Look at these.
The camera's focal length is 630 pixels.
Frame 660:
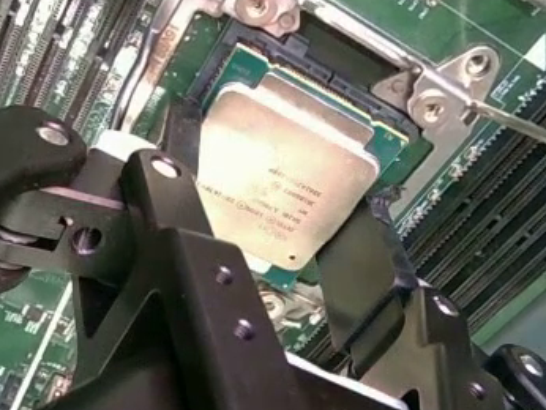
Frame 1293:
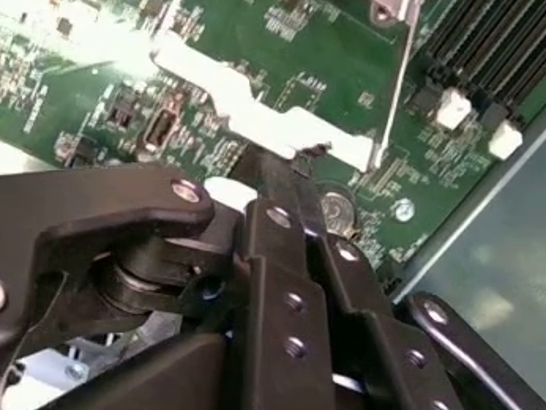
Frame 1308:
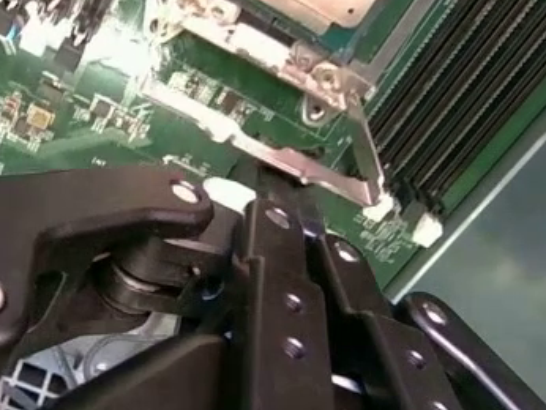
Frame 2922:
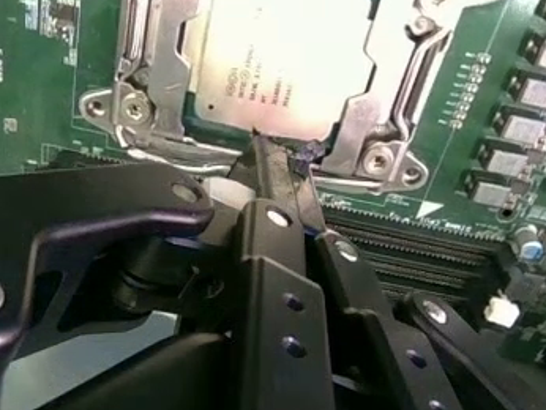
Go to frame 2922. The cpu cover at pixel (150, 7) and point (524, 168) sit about 11.3 centimetres from each other.
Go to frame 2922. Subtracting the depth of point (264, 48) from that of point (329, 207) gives 3.3 centimetres.
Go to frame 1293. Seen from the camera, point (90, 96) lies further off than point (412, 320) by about 7.6 centimetres.
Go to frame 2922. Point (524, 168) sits 18.5 centimetres from the camera.
